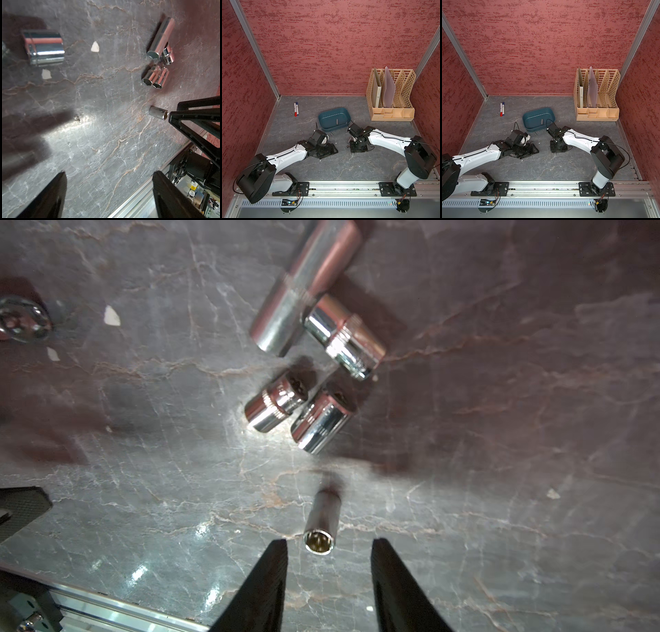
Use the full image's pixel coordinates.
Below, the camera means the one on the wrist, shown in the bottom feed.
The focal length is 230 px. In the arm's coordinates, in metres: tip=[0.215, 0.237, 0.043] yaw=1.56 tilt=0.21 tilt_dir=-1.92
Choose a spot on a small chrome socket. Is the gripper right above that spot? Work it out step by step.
Small chrome socket: at (321, 522)
Where the gripper would land: (334, 521)
Offset right in the image ≈ -0.005 m
Offset up in the image ≈ 0.000 m
Image right, in the arm's axes = (cos(yaw), sin(yaw)) = (cos(1.56), sin(1.56)) = (0.011, 1.000)
Image up, in the arm's axes = (-sin(yaw), cos(yaw)) = (-1.000, 0.011)
Move = offset right · image right + offset up · image up = -0.005 · (0.011, 1.000) + 0.000 · (-1.000, 0.011) = (0.000, -0.005) m
Goal = tip + move = (0.215, 0.237) + (0.000, -0.005) = (0.215, 0.232) m
Distance to move = √(0.000² + (-0.005)²) = 0.005 m
Lined up (within 0.02 m)? 0.005 < 0.02, so yes
